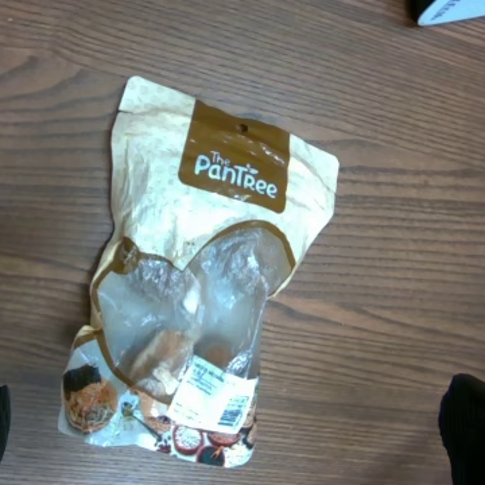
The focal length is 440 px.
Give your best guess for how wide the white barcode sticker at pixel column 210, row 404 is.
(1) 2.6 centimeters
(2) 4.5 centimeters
2
